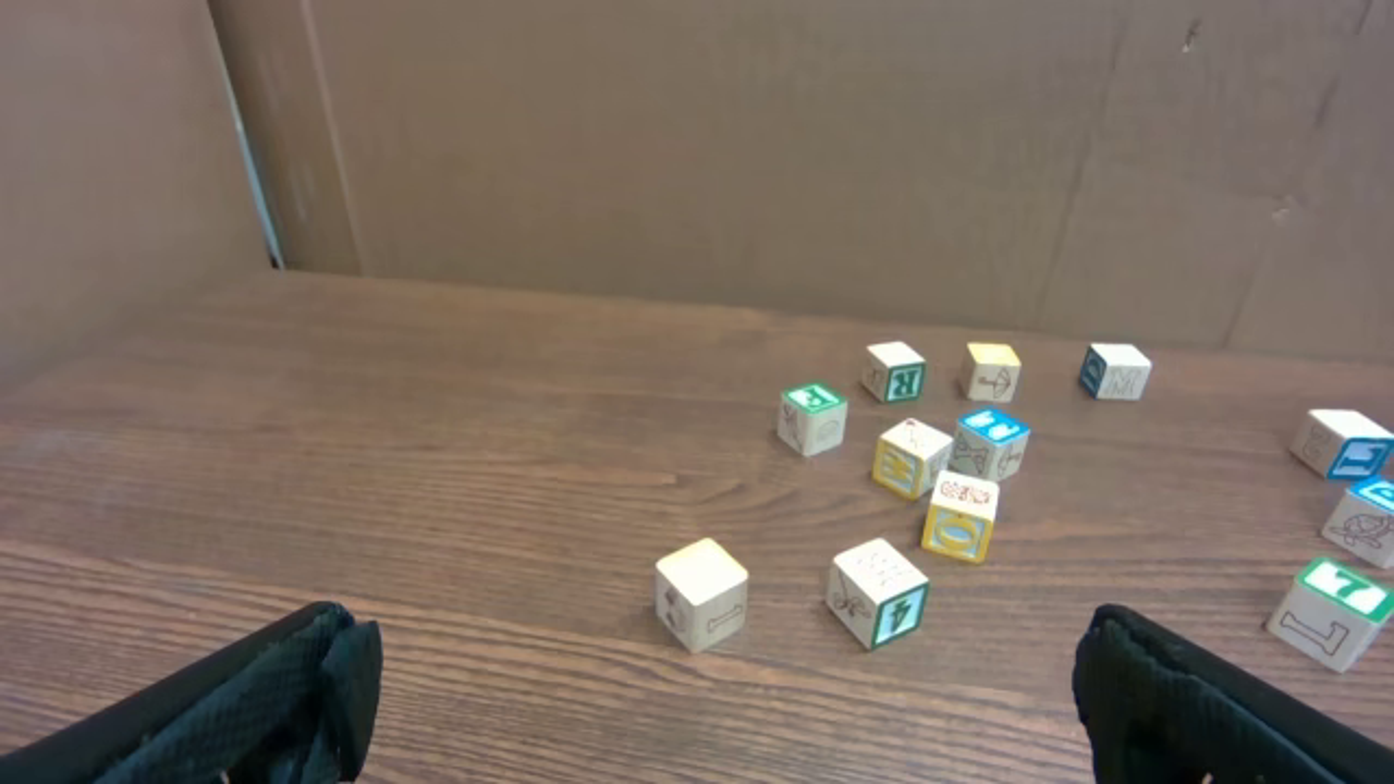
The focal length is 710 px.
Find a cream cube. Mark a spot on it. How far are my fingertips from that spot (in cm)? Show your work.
Where the fingertips would meet: at (692, 644), depth ~ 9.5 cm
Cream cube: at (702, 593), depth ~ 28.8 cm
Forward = object depth - fingertip depth = 28.8 - 9.5 = 19.3 cm
Right of the fingertips ~ 0.2 cm
Down from the fingertips ~ 4.7 cm
Straight-line distance = sqrt(forward**2 + right**2 + down**2) = sqrt(19.3**2 + 0.2**2 + 4.7**2) = 19.9 cm
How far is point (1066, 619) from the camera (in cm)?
31.8
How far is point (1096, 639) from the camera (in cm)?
9.0
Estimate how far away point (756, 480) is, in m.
0.41
